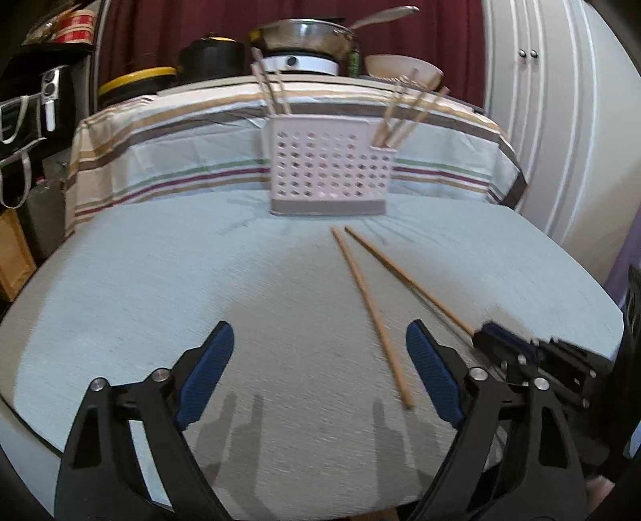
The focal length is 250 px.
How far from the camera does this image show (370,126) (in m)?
0.296

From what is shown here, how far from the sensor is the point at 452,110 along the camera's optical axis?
465mm

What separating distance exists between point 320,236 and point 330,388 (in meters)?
0.199

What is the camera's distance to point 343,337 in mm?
180

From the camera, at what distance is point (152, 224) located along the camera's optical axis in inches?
12.58

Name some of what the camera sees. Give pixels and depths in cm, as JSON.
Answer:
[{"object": "table", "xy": [160, 281], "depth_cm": 21.6}, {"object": "striped cloth", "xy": [180, 140], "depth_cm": 45.0}, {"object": "loose chopstick", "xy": [371, 309], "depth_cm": 20.4}, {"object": "burner", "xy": [307, 65], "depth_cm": 48.7}, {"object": "held chopstick", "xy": [405, 277], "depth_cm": 24.3}]

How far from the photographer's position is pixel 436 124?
0.481 m

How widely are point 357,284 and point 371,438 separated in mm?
143

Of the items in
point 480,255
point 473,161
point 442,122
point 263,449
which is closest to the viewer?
point 263,449

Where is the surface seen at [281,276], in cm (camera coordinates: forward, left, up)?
(23.7, 3.9, -1.7)

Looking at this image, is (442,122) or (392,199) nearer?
(392,199)

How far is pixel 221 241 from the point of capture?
28.6 cm

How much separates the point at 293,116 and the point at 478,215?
393 mm

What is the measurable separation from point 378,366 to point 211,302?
5.81 inches

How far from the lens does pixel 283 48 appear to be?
0.463 m

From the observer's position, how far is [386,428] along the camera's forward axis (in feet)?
0.393

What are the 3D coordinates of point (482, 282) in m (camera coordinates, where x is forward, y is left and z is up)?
(0.243, -0.189, -0.027)

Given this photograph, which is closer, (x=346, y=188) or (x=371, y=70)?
(x=346, y=188)
